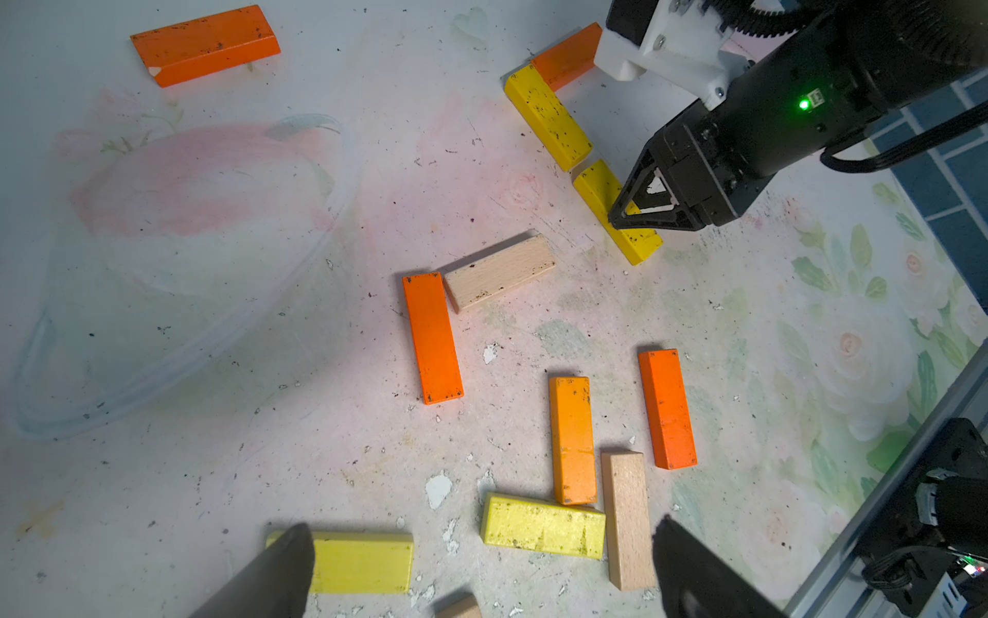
camera to the yellow block @ <530, 93> distance pls
[inches] Return JSON.
Answer:
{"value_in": 11.7}
What lateral offset separates the yellow block @ <530, 93> from the gripper's fingertips, in inches? Return JSON. Positive means right.
Answer:
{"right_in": 1.5}
For the orange wooden plank @ <674, 449>, what's the left/right correction for the gripper, in inches? Return JSON. Use signs: + is right.
Answer:
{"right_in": 5.9}
Could you work out how far sideways the hand must move to line up with the orange block @ <197, 48>, in inches? Return JSON. Use signs: + is right.
Answer:
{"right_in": -8.0}
Based on the wrist camera, what up or down move of the end effector aligns it with the orange block @ <197, 48>, in inches? Return JSON. Positive means up.
Answer:
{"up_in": 5.6}
